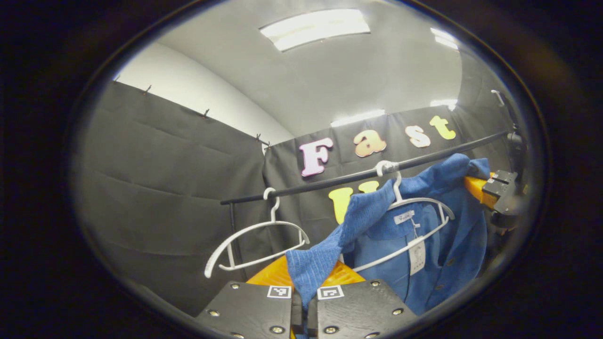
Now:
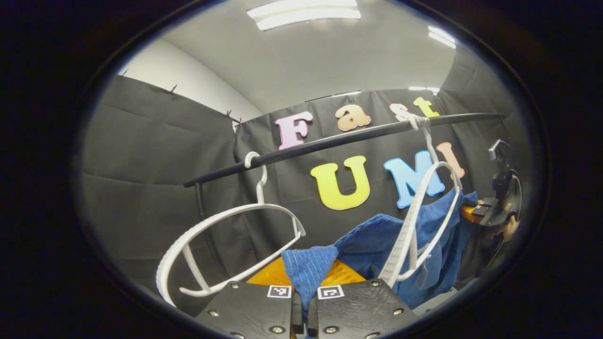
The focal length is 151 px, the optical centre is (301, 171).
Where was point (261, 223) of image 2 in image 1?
[281, 235]
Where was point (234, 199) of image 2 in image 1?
[261, 215]
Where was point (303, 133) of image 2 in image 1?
[324, 158]
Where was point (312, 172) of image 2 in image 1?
[329, 195]
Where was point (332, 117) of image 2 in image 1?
[351, 143]
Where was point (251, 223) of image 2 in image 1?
[273, 235]
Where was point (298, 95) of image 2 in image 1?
[325, 117]
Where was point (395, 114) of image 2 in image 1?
[410, 137]
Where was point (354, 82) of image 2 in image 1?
[373, 102]
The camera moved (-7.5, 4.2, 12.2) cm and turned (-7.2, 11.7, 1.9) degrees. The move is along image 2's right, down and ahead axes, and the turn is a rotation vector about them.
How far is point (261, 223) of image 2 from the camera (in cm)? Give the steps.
Match in image 1: (281, 235)
Lens distortion: too large to triangulate
Depth by eye ≈ 88.7 cm
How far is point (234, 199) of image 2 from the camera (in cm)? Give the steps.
Match in image 1: (261, 215)
Lens distortion: too large to triangulate
Depth by eye ≈ 93.5 cm
